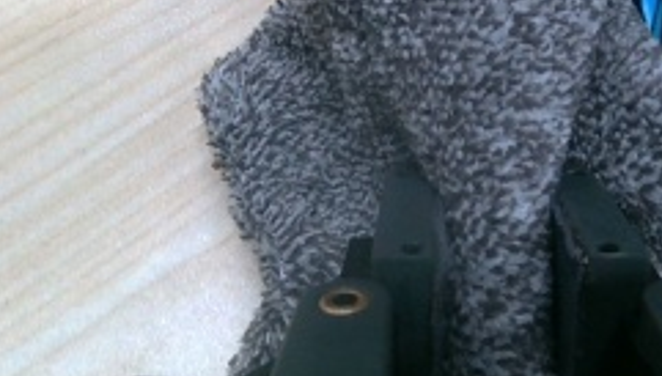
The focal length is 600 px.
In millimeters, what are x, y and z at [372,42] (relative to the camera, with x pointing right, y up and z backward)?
(6, 21, -86)

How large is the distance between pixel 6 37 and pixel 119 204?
48 mm

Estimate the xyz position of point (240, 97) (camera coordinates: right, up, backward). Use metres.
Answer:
(-0.016, 0.016, -0.109)

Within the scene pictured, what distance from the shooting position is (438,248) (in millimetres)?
75

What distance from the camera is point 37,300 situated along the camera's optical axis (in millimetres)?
123

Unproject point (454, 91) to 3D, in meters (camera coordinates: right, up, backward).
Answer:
(0.016, 0.013, -0.077)

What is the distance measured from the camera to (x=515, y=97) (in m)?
0.076

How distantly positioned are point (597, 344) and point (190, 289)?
0.081m

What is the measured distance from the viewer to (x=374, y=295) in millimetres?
69

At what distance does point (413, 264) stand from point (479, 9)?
0.112 ft

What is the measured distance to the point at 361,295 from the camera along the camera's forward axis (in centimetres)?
7.0

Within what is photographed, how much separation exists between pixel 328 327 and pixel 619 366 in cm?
3.7

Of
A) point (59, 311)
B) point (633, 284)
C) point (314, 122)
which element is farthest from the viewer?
point (59, 311)

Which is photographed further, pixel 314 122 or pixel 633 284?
pixel 314 122

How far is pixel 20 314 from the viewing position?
0.401ft

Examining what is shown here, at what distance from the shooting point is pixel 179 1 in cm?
14.9

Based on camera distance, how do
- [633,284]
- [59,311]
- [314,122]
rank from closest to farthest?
[633,284]
[314,122]
[59,311]

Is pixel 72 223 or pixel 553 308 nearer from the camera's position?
pixel 553 308

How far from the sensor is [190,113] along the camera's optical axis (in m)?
0.138

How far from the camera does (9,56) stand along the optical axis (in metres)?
0.142

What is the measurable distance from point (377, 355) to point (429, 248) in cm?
1.7
